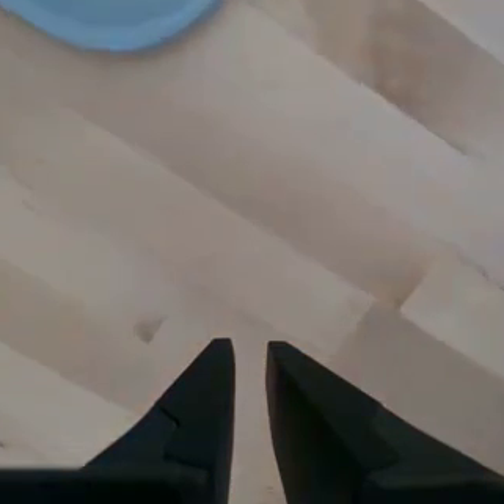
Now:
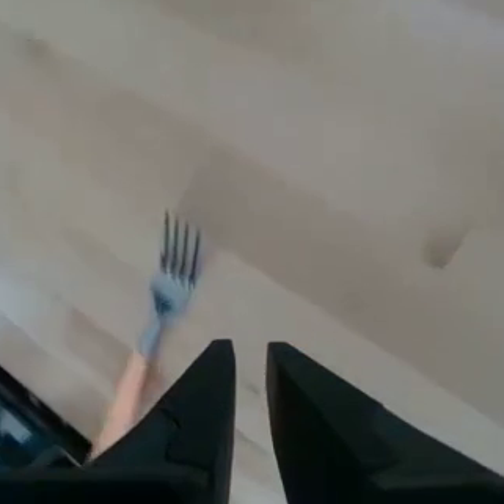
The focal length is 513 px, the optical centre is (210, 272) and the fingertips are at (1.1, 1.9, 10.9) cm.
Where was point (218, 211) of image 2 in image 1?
out of view
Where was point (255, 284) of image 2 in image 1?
[1, 357]
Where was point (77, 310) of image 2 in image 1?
out of view
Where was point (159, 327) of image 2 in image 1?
out of view
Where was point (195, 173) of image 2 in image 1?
out of view
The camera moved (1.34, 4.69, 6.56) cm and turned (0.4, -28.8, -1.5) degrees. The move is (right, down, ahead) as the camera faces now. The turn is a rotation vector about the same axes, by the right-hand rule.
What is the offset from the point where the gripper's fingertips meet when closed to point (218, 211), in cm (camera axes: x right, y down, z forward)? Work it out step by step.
In image 1: out of view, so can't triangulate
Depth by eye ≈ 26.9 cm
Right of the camera = (x - centre x) · depth / focal length = (218 - 210) · 26.9 / 513 = 0.4 cm
Down from the camera = (y - centre y) · depth / focal length = (211 - 272) · 26.9 / 513 = -3.2 cm
From the fingertips = (right, down, depth) - fingertips = (0.4, -3.2, 26.9) - (1.1, 1.9, 10.9) = (-0.7, -5.1, 16.0) cm
Would closing now pinch that exact spot? no
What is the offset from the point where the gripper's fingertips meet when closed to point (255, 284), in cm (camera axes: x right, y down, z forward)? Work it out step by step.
In image 1: (1, 357)
Lens distortion: small
With the camera's turn undone = (1, 357) rotated by (-0.4, 28.8, 1.5) degrees = (268, 353)
Parallax in y = 353 - 284 = 69 px
Pixels from centre = 353 - 272 = 81 px
Depth = (focal length · move down - pixels from centre · move ahead) / parallax = (513 · 4.69 - 81 · 6.56) / 69 = (2405.97 - 531.36) / 69 = 1874.61 / 69 = 27.2 cm
Right of the camera = (x - centre x) · depth / focal length = (255 - 210) · 27.2 / 513 = 2.4 cm
Down from the camera = (y - centre y) · depth / focal length = (284 - 272) · 27.2 / 513 = 0.6 cm
From the fingertips = (right, down, depth) - fingertips = (2.4, 0.6, 27.2) - (1.1, 1.9, 10.9) = (1.3, -1.3, 16.3) cm
Would closing now pinch that exact spot? no
